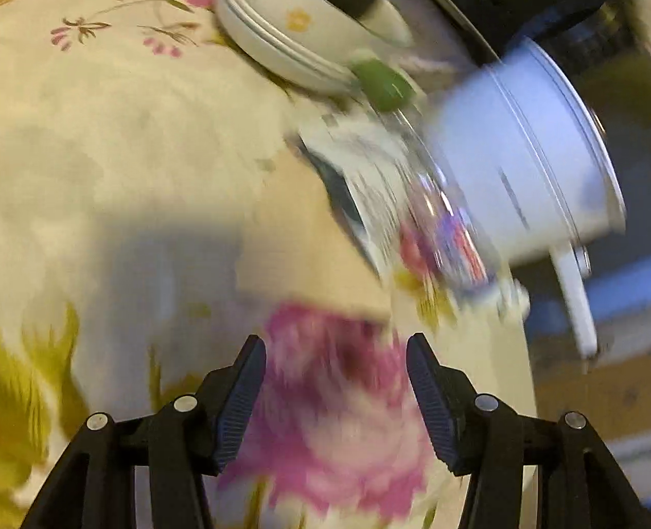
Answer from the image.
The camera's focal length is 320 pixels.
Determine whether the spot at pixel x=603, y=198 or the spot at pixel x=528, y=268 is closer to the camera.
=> The spot at pixel x=603, y=198.
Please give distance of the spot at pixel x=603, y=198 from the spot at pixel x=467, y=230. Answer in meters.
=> Around 0.148 m.
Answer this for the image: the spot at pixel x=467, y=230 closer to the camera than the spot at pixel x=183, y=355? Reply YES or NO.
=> NO.
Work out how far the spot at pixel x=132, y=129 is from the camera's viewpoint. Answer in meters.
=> Around 0.124 m.
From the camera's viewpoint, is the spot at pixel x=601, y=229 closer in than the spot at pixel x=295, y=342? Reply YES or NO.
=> NO.
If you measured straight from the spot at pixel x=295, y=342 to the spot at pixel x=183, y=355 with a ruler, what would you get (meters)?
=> Around 0.055 m.
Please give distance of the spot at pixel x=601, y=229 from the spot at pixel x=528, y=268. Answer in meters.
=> Around 0.266 m.
